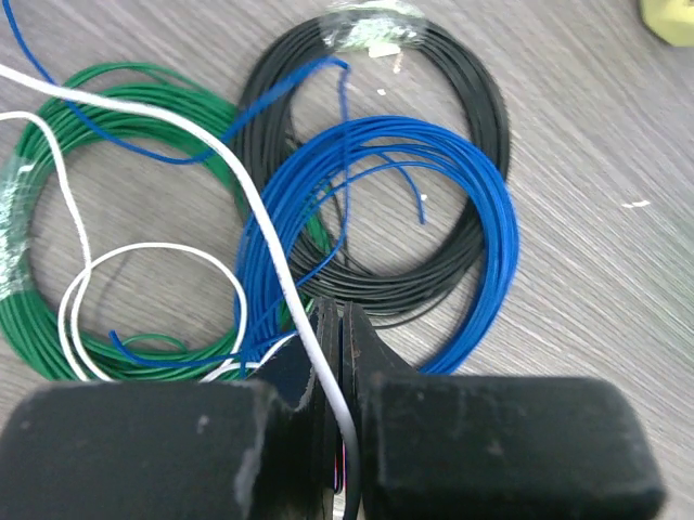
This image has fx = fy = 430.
Q: Camera-to-pixel (223, 311) range? Tell me briefly.
A: Somewhere near 18.5 centimeters.
Q: Camera-to-pixel (210, 320) range? Tell me briefly.
A: Somewhere near 18.4 centimeters.
Q: Camera-to-pixel (279, 382) range? Tell me briefly.
A: Somewhere near 7.8 centimeters.
Q: Camera-to-pixel (596, 184) range? Tell me briefly.
A: Somewhere near 26.0 centimeters.
Q: Camera-to-pixel (406, 189) range? Tell me briefly.
A: Somewhere near 21.4 centimeters.
Q: Camera-to-pixel (512, 218) range? Tell me briefly.
A: Somewhere near 21.7 centimeters.
Q: Pixel (95, 198) — depth? Tell me briefly.
A: 16.6 centimeters from the camera.
